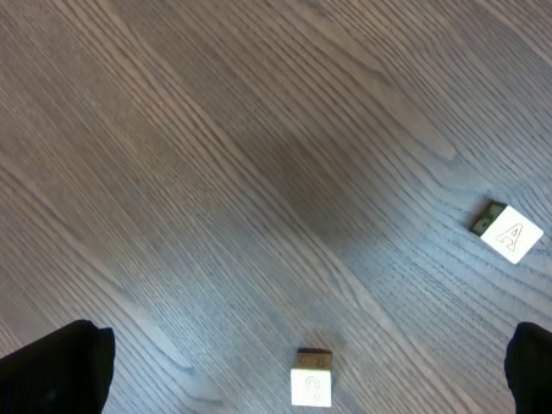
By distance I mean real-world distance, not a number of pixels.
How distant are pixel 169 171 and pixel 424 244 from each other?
219 millimetres

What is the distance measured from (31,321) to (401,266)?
0.343 metres

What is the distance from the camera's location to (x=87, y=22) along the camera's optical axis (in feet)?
1.131

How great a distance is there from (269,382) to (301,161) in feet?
0.627

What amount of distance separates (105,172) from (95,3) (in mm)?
144

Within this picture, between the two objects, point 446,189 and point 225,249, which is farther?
point 225,249

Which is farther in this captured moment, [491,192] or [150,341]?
[150,341]

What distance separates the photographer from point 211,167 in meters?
0.334

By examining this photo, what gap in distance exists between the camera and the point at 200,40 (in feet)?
1.073

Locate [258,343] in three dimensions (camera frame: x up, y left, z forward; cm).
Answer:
(-11.7, 1.5, 34.1)

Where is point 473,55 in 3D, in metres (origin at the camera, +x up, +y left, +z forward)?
(0.113, -0.148, 0.289)

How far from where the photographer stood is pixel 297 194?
322 millimetres

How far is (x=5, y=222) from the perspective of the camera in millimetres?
378

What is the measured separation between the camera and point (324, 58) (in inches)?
12.17

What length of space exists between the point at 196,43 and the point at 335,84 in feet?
0.394

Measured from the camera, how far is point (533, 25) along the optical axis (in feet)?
0.916

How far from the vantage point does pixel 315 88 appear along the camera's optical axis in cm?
31.2

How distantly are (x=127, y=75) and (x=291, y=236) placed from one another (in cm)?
19.5

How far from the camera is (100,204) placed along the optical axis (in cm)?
35.7

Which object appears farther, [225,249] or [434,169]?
[225,249]

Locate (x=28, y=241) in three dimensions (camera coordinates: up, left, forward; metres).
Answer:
(-0.032, 0.228, 0.375)
